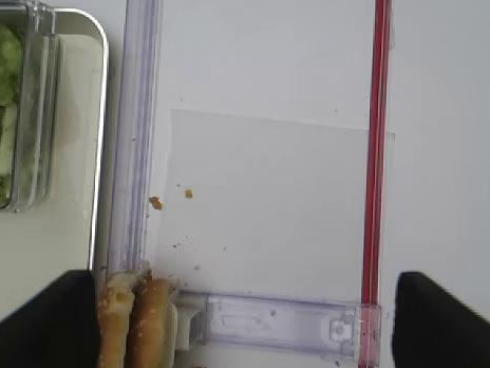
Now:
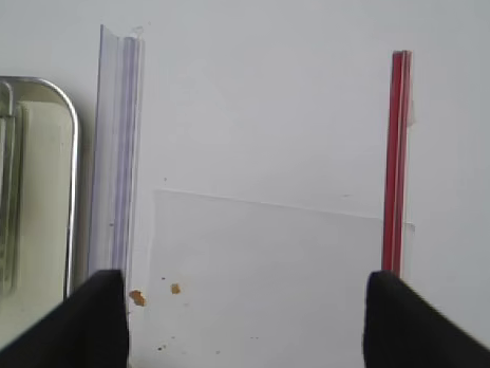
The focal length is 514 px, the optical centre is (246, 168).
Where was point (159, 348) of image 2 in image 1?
[174, 245]
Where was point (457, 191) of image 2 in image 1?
[432, 105]
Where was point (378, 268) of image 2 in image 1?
[364, 171]
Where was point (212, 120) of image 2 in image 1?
[222, 48]
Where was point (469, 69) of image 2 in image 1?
[441, 1]
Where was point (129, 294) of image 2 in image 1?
[148, 200]
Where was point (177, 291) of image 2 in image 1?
[190, 196]
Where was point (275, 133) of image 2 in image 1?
[275, 59]
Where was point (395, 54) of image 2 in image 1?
out of view
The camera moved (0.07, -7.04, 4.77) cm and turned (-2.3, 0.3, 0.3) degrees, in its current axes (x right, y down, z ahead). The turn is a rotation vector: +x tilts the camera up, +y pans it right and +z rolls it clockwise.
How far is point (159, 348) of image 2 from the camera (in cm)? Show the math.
In image 1: (174, 245)
Lens distortion: small
Corrected for the turn = (174, 245) rotated by (2.3, -0.3, -0.3) degrees = (172, 224)
Disparity in y = 224 - 348 = -124 px
Pixels from centre = 224 - 168 = 56 px
Depth = (focal length * move down - pixels from centre * move ahead) / disparity = (514 * (-7.04) - 56 * 4.77) / (-124) = (-3618.56 - 267.12) / (-124) = -3885.68 / (-124) = 31.3 cm
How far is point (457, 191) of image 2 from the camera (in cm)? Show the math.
In image 1: (432, 105)
Lens distortion: small
Corrected for the turn = (432, 105) rotated by (2.3, -0.3, -0.3) degrees = (430, 83)
Disparity in y = 83 - 191 = -108 px
Pixels from centre = 83 - 168 = -85 px
Depth = (focal length * move down - pixels from centre * move ahead) / disparity = (514 * (-7.04) - (-85) * 4.77) / (-108) = (-3618.56 - (-405.45)) / (-108) = -3213.11 / (-108) = 29.8 cm
